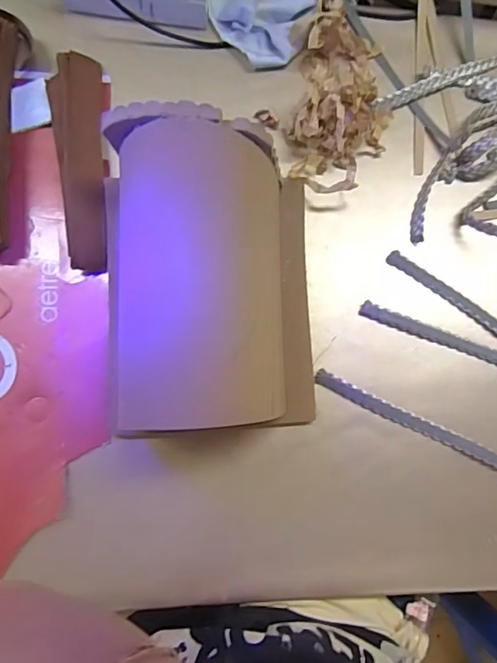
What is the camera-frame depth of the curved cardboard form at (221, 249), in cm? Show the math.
Edges: (193, 102), (209, 429)
True size across the view ~ 23.5 cm
Size in the image = sqrt((209 - 193)**2 + (429 - 102)**2) = 327 px
Focal length ~ 450 px
Distance from the camera = focal length * true size / size in the image = 450 * 23.5 / 327 = 32.3 cm
